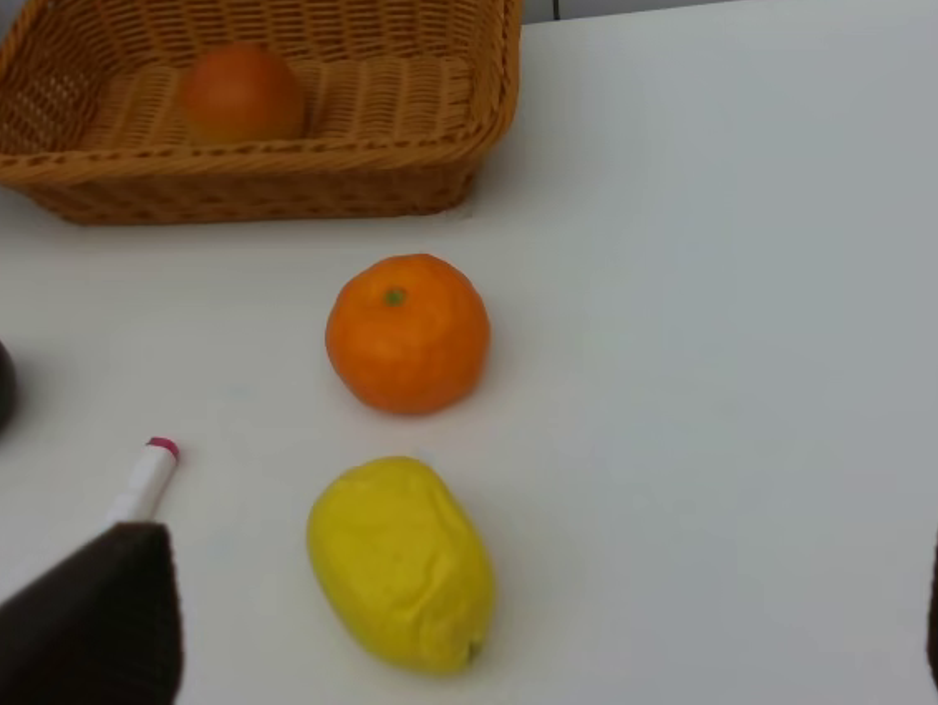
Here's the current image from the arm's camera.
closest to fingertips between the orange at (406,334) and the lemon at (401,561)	the lemon
